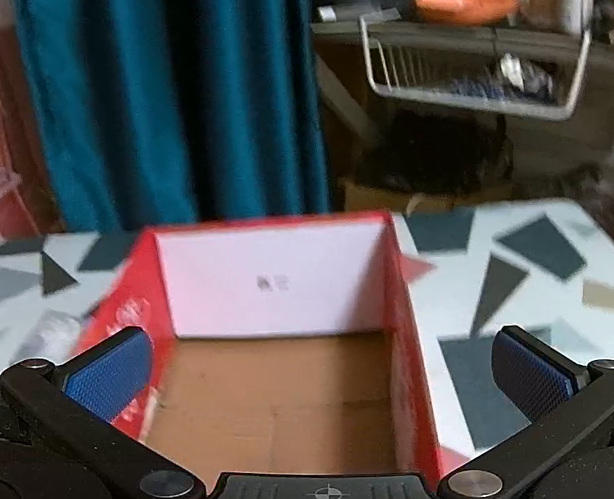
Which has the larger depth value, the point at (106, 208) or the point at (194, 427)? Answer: It would be the point at (106, 208).
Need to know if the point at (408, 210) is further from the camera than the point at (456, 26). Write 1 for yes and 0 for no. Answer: 1
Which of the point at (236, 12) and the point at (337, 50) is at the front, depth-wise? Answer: The point at (236, 12) is nearer the lens.
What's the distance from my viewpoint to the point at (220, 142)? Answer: Approximately 718 millimeters.
